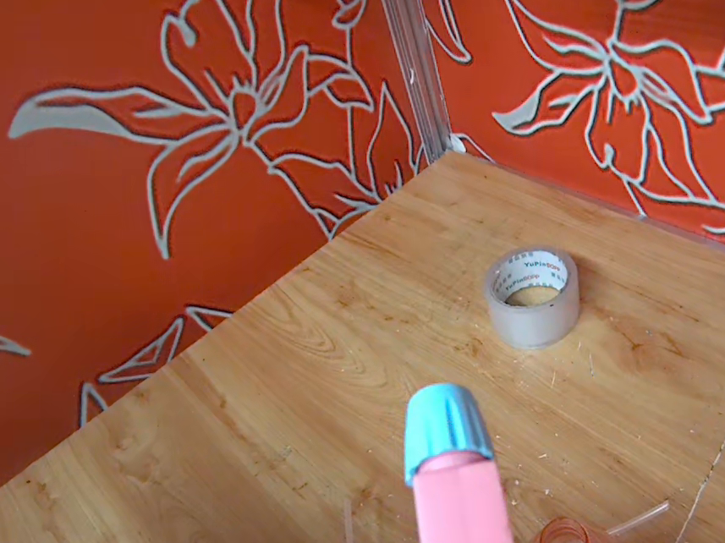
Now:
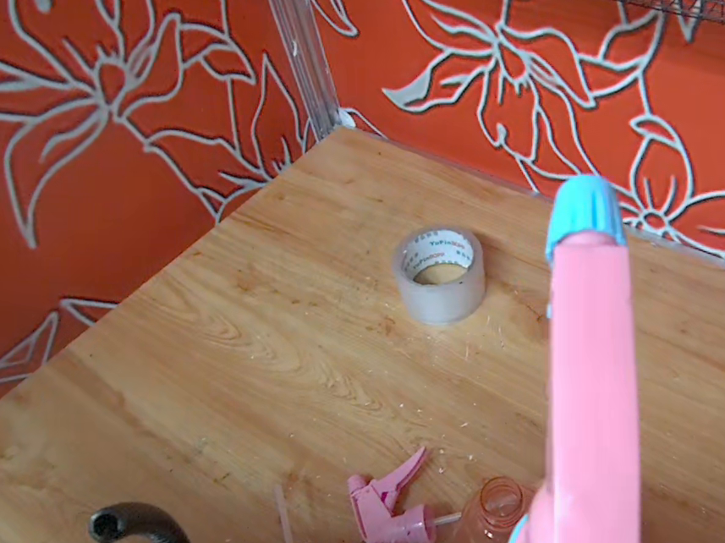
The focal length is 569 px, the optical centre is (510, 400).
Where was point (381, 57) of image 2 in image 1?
[492, 82]
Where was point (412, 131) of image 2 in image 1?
[519, 154]
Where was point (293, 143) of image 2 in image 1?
[406, 167]
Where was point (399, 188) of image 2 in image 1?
[501, 210]
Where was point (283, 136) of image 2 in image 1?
[397, 160]
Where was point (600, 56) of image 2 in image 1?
[719, 66]
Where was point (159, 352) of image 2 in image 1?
[261, 360]
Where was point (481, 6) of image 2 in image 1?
[593, 22]
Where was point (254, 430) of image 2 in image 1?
[335, 442]
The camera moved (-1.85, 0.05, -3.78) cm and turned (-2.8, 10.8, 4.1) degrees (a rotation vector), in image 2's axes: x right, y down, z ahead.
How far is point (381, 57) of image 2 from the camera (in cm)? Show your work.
Same point in image 1: (492, 82)
Lens distortion: small, but non-square pixels can throw off triangulation
Depth ≈ 72.2 cm
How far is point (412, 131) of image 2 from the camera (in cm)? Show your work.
Same point in image 1: (519, 154)
Lens distortion: small, but non-square pixels can throw off triangulation
Depth ≈ 77.5 cm
